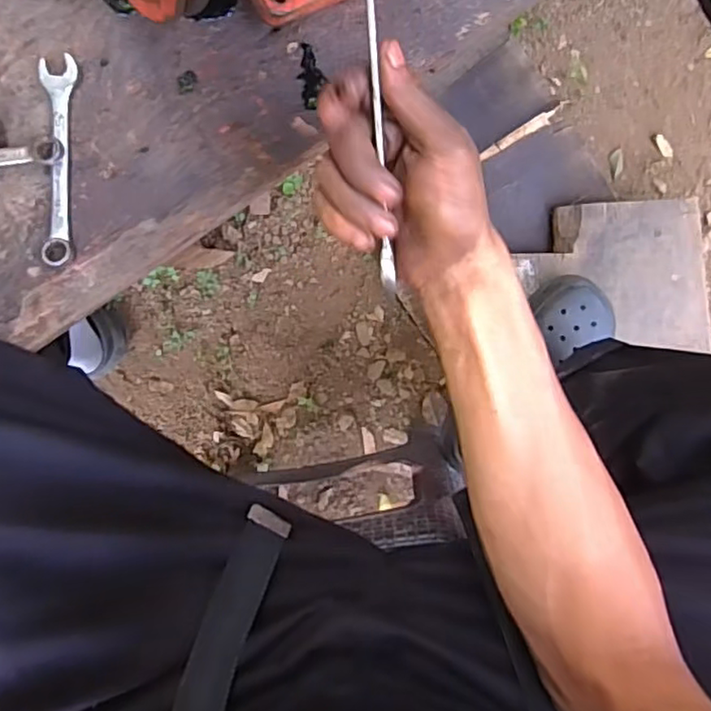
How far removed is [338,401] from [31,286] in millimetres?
512

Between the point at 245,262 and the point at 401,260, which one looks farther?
the point at 245,262

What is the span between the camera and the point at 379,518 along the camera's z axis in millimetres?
638

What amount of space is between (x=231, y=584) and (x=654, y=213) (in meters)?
0.672

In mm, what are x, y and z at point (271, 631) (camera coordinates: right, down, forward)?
(-51, 162, 424)

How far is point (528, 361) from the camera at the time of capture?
1.113 ft

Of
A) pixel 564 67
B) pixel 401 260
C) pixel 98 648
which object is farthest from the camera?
pixel 564 67

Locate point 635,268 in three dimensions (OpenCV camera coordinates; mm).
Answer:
(369, -120, 796)

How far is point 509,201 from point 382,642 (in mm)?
584

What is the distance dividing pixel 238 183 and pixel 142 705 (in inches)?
12.78

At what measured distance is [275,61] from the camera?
1.318 feet

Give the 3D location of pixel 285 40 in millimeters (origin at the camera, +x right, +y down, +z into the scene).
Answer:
(-49, -223, 400)

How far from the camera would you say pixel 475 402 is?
1.154 feet

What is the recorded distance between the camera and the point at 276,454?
2.913ft

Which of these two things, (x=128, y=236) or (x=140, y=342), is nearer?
(x=128, y=236)

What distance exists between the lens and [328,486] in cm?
90.1

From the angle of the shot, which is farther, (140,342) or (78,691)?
(140,342)

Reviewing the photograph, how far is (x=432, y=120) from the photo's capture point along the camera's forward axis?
273 millimetres

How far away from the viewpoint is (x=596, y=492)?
35.0cm

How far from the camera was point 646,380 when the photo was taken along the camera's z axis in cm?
55.6

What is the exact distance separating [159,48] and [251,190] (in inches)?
4.63

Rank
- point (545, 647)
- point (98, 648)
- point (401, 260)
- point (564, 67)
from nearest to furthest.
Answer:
point (401, 260)
point (545, 647)
point (98, 648)
point (564, 67)

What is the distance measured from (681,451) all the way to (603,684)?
171 mm
